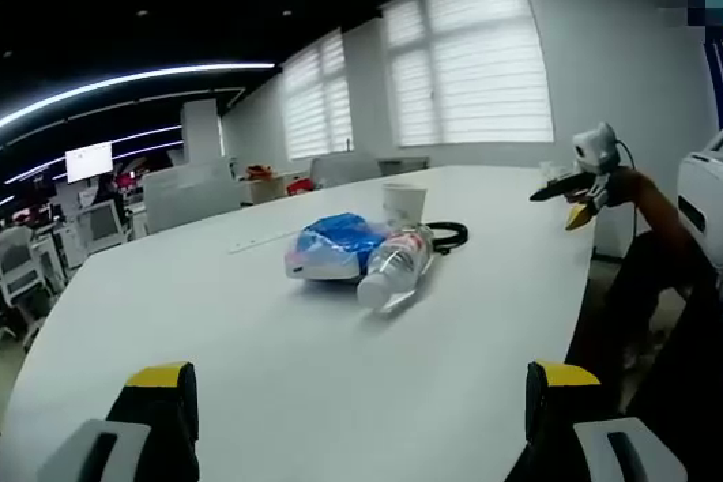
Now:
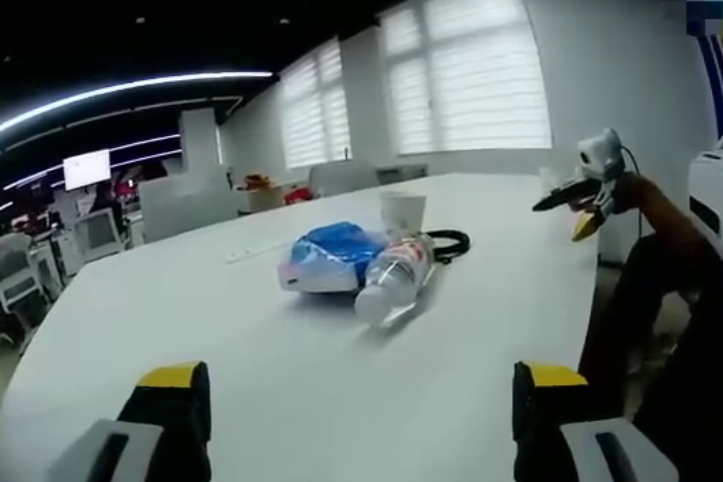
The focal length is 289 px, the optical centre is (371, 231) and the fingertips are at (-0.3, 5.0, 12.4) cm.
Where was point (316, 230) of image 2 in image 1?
[320, 221]
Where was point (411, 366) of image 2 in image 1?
[410, 351]
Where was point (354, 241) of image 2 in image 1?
[356, 231]
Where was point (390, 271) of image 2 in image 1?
[390, 261]
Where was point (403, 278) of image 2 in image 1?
[403, 267]
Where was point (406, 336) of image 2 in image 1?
[406, 324]
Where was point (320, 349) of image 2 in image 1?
[322, 337]
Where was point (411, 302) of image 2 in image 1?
[410, 290]
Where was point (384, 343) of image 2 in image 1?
[384, 331]
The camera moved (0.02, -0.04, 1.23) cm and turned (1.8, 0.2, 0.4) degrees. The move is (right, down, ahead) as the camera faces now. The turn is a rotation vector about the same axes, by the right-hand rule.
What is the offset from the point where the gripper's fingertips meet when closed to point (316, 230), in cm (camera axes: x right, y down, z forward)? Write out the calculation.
Same point in image 1: (320, 221)
Lens distortion: small
Corrected for the turn = (320, 221) rotated by (-1.8, -0.2, -0.4) degrees = (319, 230)
Disparity in x = 319 − 316 = 3 px, too small to triangulate
Depth by eye ≈ 34.4 cm
Right of the camera = (x − centre x) × depth / focal length = (316 − 371) × 34.4 / 289 = -6.5 cm
Down from the camera = (y − centre y) × depth / focal length = (230 − 231) × 34.4 / 289 = -0.1 cm
From the fingertips = (right, down, depth) − fingertips = (-6.5, -0.1, 34.4) − (-0.3, 5.0, 12.4) = (-6.2, -5.1, 22.0) cm
Would closing now pinch that exact spot? no
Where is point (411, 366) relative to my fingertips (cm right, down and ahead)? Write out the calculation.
Same point in image 1: (410, 351)
Lens distortion: small
Corrected for the turn = (410, 351) rotated by (-1.8, -0.2, -0.4) degrees = (410, 361)
Disparity in y = 361 − 366 = -5 px, too small to triangulate
Depth by eye ≈ 21.7 cm
Right of the camera ≈ 3.3 cm
Down from the camera ≈ 11.1 cm
From the fingertips = (right, down, depth) − fingertips = (3.3, 11.1, 21.7) − (-0.3, 5.0, 12.4) = (3.6, 6.1, 9.3) cm
Would closing now pinch that exact spot? no
